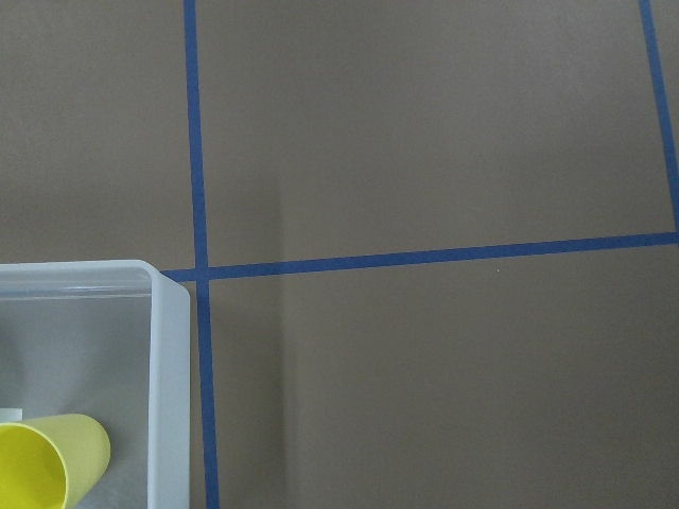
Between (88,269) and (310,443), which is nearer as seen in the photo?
(88,269)

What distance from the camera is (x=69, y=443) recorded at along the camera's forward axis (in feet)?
1.067

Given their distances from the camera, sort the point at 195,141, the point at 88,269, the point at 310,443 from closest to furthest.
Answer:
the point at 88,269 < the point at 310,443 < the point at 195,141

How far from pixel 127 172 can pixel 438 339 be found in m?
0.289

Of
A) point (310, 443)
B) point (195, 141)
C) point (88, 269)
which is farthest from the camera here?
point (195, 141)

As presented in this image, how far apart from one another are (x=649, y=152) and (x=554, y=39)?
127 mm

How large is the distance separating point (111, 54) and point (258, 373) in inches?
11.67

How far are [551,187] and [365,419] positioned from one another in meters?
0.246

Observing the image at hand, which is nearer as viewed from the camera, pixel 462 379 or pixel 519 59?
pixel 462 379

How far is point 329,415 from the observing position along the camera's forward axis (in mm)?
389

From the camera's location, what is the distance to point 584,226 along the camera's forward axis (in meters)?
0.412

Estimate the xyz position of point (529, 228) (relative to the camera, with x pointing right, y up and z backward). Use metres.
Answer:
(0.158, 0.024, -0.410)

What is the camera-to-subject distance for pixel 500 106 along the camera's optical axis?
16.63 inches

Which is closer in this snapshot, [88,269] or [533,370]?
[88,269]

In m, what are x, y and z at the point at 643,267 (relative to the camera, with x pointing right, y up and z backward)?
(0.252, -0.009, -0.409)

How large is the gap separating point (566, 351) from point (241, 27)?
15.14 inches

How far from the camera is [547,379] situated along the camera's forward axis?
396mm

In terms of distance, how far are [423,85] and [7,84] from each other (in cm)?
35.2

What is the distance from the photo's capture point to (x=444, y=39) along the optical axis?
0.428 m

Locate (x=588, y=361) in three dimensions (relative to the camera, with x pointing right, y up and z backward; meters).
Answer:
(0.201, -0.084, -0.399)

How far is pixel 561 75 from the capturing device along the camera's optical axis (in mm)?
427

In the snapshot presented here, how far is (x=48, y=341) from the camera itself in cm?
39.0

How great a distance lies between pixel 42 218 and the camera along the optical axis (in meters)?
0.401
